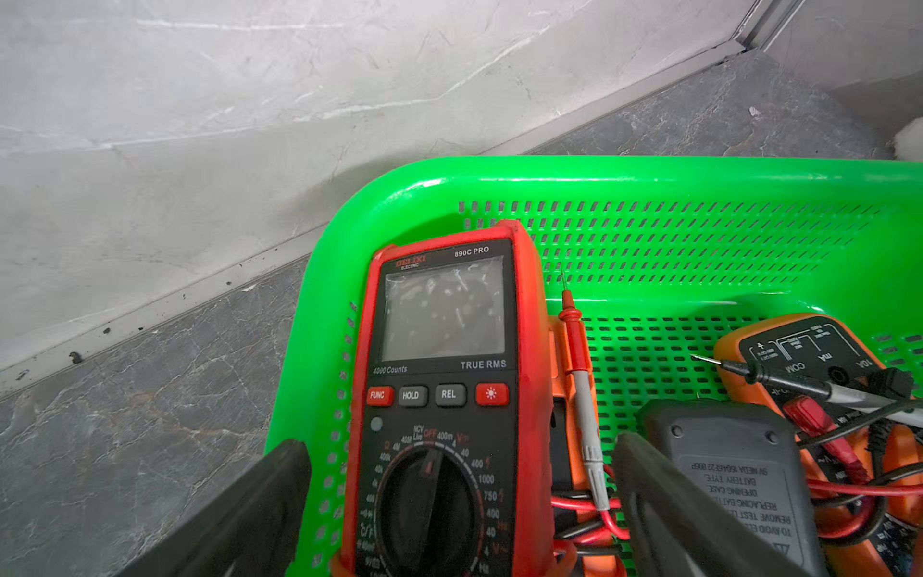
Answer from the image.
Turned upside down by a half turn, would the image show the basket at column 690, row 247 in its left half?
1) no
2) yes
Answer: 2
On which side should I place a label so it stays clear of the basket at column 690, row 247, right or left?
1) right
2) left
Answer: 2
